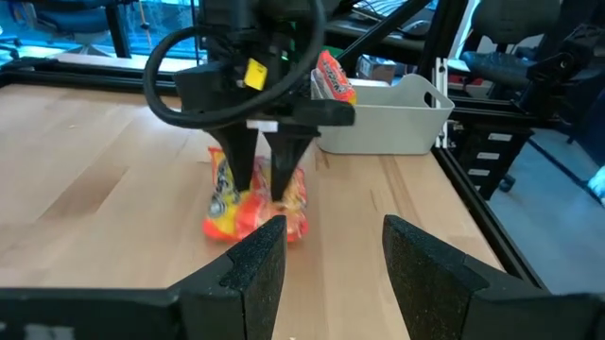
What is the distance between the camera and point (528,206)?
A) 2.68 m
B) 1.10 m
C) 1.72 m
C) 1.72 m
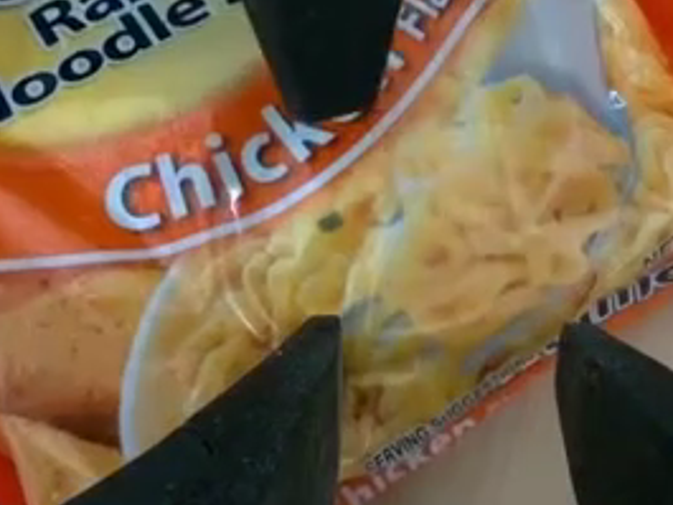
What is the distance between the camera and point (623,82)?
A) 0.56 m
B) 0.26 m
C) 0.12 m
C) 0.12 m
